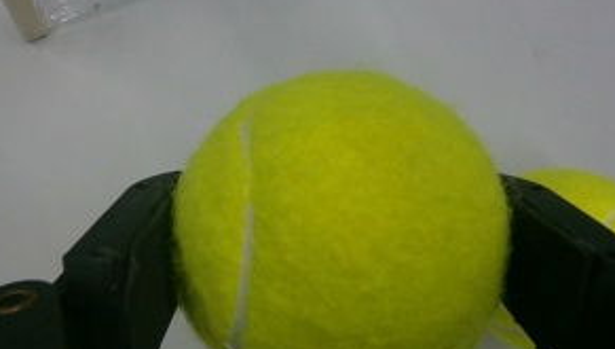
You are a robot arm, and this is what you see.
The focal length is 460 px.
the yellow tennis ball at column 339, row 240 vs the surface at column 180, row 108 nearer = The yellow tennis ball at column 339, row 240
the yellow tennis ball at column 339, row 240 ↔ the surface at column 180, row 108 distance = 6.4 inches
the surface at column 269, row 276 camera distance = 2.3 inches
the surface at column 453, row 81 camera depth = 8.6 inches
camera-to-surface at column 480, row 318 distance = 2.6 inches
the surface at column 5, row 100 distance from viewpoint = 7.7 inches
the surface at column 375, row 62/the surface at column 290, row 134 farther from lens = The surface at column 375, row 62
